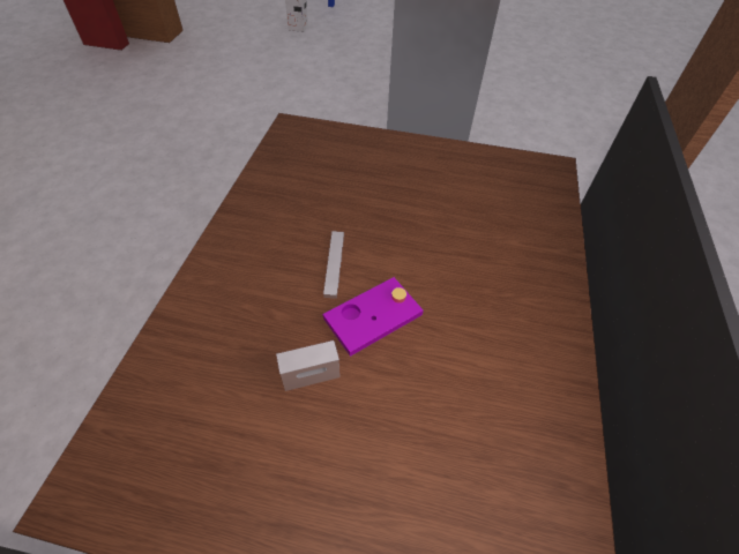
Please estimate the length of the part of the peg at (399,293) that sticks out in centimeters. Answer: 1.3 cm.
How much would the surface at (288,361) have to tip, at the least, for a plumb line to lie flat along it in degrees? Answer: 90 degrees.
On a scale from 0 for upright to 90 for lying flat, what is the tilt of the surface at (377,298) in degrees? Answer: 90 degrees.
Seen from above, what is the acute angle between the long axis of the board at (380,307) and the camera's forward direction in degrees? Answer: 54 degrees.
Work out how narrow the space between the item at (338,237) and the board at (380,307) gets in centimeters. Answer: 2.8 cm.
